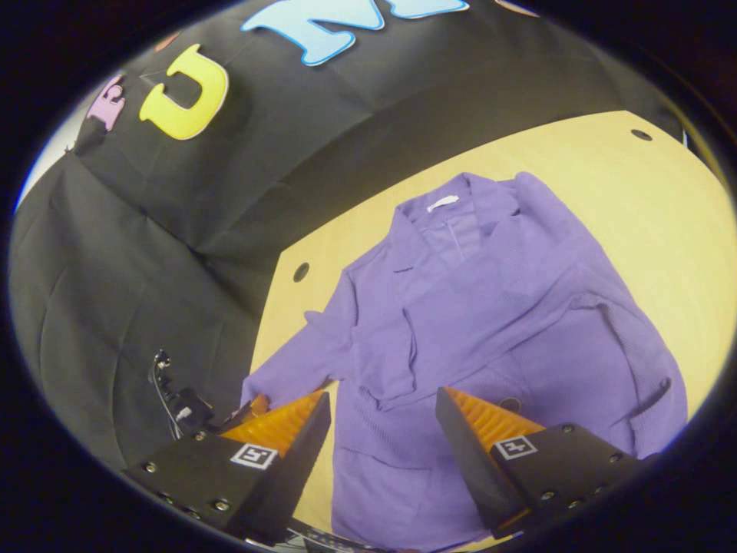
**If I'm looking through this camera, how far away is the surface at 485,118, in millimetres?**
357 millimetres from the camera.

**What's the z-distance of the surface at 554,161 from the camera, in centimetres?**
It's about 28 centimetres away.

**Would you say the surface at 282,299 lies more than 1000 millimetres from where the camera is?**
no

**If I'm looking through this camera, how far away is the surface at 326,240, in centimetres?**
It's roughly 59 centimetres from the lens.

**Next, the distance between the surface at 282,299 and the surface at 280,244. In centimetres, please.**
Best guess: 24 centimetres.

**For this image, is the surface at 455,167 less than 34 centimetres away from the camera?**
no

